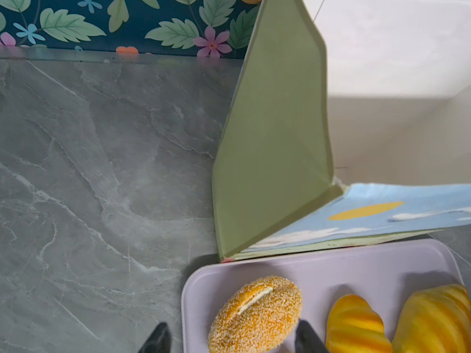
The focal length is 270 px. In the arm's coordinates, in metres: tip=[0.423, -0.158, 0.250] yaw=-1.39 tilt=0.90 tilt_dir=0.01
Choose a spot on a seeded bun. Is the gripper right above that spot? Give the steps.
Seeded bun: at (253, 319)
Where the gripper would land: (190, 320)
Error right in the image ≈ 0.058 m
Error up in the image ≈ 0.001 m
Image right, in the arm's axes = (cos(yaw), sin(yaw)) = (cos(-1.39), sin(-1.39)) = (0.180, -0.984)
Image up, in the arm's axes = (-sin(yaw), cos(yaw)) = (0.984, 0.180)
Move = error right · image right + error up · image up = 0.058 · (0.180, -0.984) + 0.001 · (0.984, 0.180) = (0.011, -0.057) m
Goal = tip + move = (0.423, -0.158) + (0.011, -0.057) = (0.434, -0.215) m
Distance to move = √(0.011² + (-0.057)²) = 0.058 m
Lined up (within 0.02 m)? 0.058 ≥ 0.02, so no
